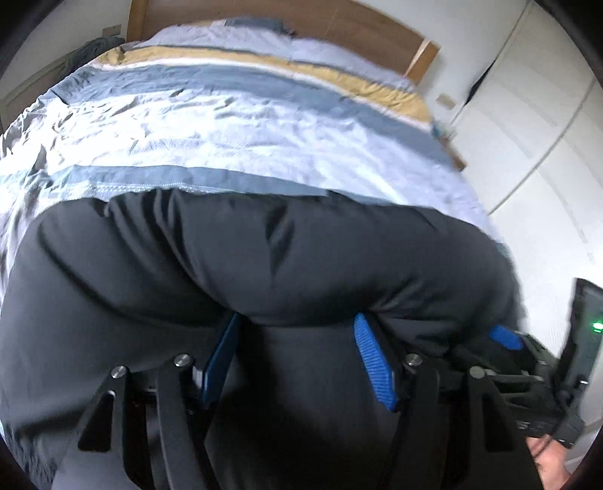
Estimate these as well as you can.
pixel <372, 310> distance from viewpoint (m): 0.110
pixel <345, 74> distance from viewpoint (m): 0.786
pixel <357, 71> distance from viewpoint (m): 0.804
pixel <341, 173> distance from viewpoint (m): 0.396
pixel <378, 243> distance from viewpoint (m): 0.101
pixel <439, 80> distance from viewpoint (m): 1.021
